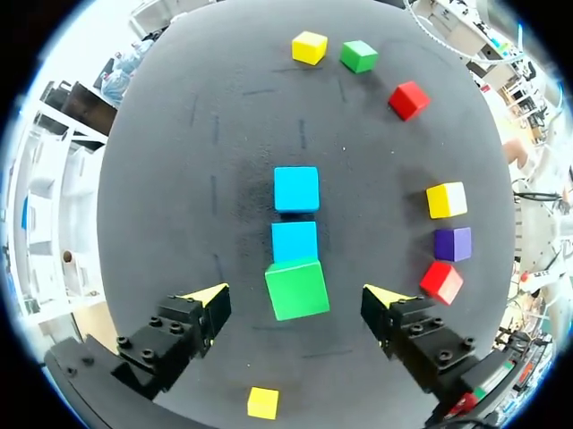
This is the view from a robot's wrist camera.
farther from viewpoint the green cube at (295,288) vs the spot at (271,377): spot at (271,377)
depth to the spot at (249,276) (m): 0.154
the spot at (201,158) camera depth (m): 0.160
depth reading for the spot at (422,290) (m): 0.151
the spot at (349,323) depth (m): 0.151
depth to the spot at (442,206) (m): 0.135
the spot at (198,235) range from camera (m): 0.156
